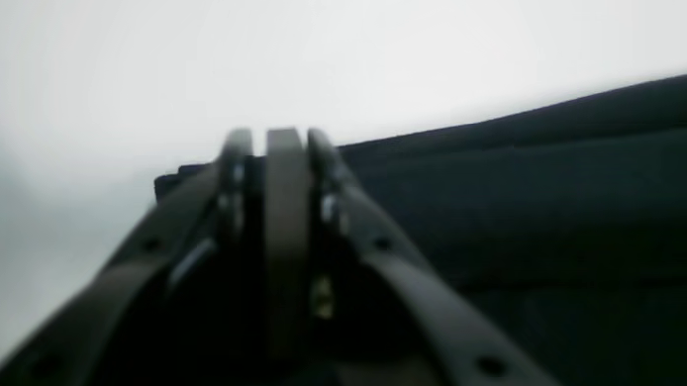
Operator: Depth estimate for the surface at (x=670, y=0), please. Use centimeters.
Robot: 21.5 centimeters
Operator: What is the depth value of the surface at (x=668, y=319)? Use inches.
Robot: 7.3 inches
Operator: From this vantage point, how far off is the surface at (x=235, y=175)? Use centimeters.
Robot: 10.2 centimeters
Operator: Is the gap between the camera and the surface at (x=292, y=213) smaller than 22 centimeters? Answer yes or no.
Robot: yes
